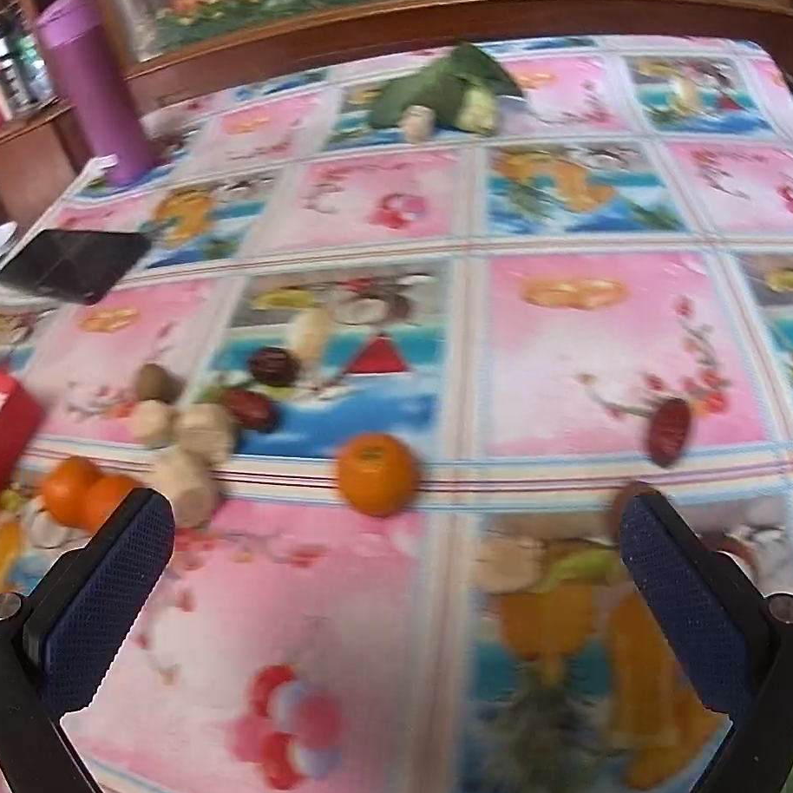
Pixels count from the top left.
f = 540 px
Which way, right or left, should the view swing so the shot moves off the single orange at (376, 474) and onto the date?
Right.
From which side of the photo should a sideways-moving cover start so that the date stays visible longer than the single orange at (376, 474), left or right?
Left.
